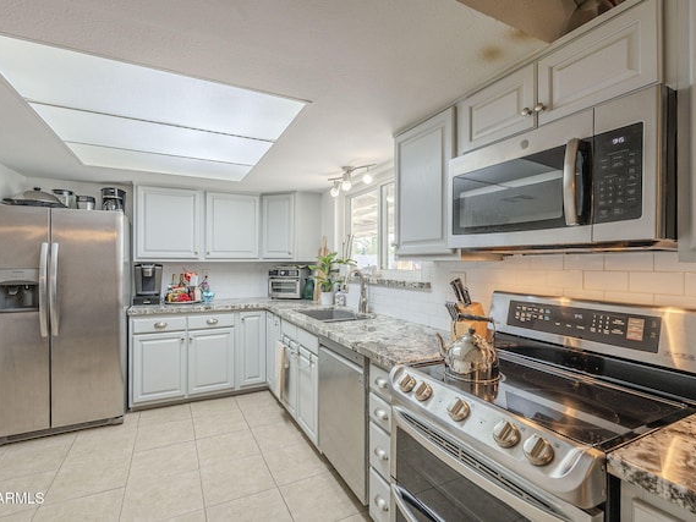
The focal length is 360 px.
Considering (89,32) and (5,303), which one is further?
(5,303)

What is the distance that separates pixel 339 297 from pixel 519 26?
2.54 metres

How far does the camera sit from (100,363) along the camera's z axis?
9.25ft

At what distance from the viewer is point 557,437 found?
0.86 meters

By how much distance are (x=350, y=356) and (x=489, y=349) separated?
78 cm

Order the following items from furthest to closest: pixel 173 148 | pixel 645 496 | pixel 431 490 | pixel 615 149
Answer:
pixel 173 148 > pixel 431 490 > pixel 615 149 > pixel 645 496

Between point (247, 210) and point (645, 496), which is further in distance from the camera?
point (247, 210)

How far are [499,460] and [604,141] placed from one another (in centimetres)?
95

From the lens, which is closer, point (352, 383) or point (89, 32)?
point (89, 32)

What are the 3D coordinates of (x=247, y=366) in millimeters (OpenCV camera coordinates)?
(-984, 1032, 3492)

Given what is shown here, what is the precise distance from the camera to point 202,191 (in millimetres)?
3650

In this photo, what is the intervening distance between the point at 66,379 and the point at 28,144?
1.71 m

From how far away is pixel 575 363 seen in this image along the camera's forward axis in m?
1.35

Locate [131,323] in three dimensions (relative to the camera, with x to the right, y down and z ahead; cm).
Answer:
(-187, 54, 307)

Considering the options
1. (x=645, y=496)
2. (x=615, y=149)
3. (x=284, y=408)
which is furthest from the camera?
(x=284, y=408)

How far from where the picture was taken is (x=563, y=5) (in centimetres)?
122

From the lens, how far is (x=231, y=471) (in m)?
2.23

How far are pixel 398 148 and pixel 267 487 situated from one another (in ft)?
6.94

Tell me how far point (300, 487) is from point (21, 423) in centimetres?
216

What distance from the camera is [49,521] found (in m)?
1.80

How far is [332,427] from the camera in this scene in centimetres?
210

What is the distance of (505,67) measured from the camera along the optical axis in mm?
1379

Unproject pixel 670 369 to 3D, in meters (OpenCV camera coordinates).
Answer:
(1.00, 0.34, 1.10)
